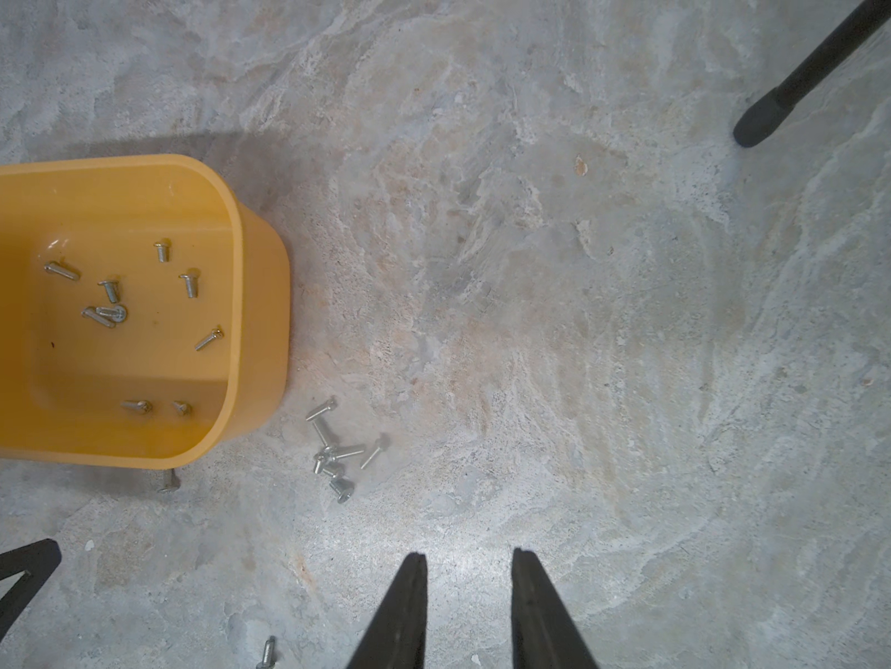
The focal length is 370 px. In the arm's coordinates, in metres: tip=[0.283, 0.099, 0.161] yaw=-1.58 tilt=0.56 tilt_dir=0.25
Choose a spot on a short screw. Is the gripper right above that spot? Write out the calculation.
Short screw: at (190, 277)
Going straight down, the gripper lands at: (509, 456)
Gap right in the image ≈ -0.234 m
Gap up in the image ≈ 0.116 m
Image right, in the arm's axes = (cos(yaw), sin(yaw)) = (cos(-1.58), sin(-1.58)) = (-0.009, -1.000)
Image up, in the arm's axes = (-sin(yaw), cos(yaw)) = (1.000, -0.009)
Move = gap right · image right + gap up · image up = -0.234 · (-0.009, -1.000) + 0.116 · (1.000, -0.009) = (0.118, 0.233) m
Target = tip + move = (0.283, 0.099) + (0.118, 0.233) = (0.401, 0.332) m
Length of the move = √(0.118² + 0.233²) = 0.261 m
Lined up (within 0.02 m)? 0.261 ≥ 0.02, so no
